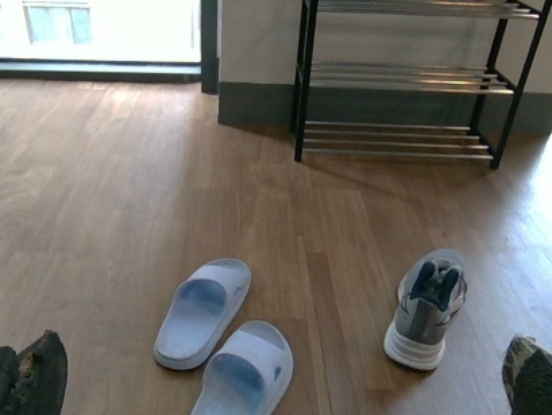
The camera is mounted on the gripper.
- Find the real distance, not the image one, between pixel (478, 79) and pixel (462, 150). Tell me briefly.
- It comes to 20.1 cm.
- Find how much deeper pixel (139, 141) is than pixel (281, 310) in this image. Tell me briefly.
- Pixel (139, 141) is 56.5 cm farther back.
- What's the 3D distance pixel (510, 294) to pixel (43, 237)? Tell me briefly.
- That's roughly 84.0 cm.
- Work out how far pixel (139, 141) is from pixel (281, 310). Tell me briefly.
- Roughly 75.5 cm.
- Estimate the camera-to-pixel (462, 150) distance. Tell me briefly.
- The camera is 141.8 cm from pixel (462, 150).
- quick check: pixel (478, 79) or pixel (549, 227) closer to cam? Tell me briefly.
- Pretty sure it's pixel (549, 227).
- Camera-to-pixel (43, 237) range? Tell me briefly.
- That's 99.5 cm.
